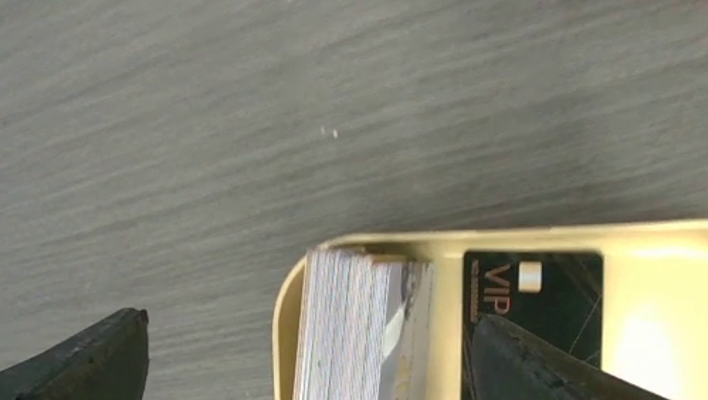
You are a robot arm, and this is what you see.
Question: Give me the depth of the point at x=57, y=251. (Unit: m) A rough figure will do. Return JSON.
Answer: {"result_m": 0.34}

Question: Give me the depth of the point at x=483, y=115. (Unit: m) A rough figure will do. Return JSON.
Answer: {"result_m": 0.27}

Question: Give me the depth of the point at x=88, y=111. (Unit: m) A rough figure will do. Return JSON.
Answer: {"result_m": 0.34}

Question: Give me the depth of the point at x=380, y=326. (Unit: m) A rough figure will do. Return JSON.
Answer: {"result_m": 0.22}

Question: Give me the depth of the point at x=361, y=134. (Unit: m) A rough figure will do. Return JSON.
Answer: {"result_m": 0.29}

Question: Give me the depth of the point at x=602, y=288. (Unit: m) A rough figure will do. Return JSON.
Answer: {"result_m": 0.24}

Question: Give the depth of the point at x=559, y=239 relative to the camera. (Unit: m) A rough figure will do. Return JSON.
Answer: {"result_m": 0.24}

